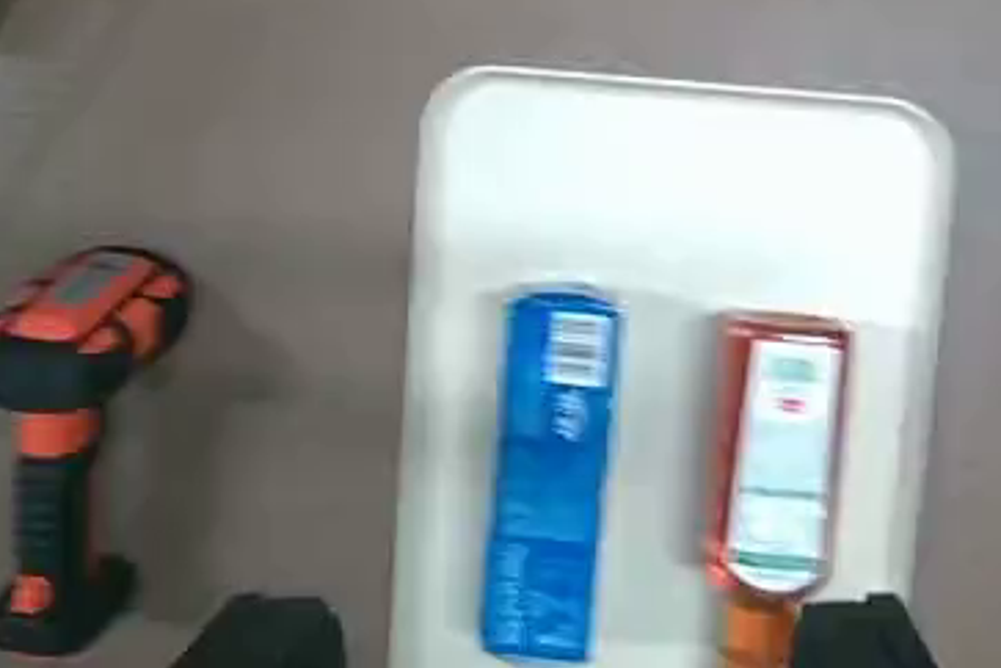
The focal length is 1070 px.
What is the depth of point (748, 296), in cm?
54.2
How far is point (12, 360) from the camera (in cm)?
45.3
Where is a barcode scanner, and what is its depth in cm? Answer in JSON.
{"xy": [64, 445], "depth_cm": 46.9}
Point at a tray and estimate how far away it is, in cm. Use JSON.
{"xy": [431, 440], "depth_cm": 55.7}
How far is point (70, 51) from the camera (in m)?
0.546
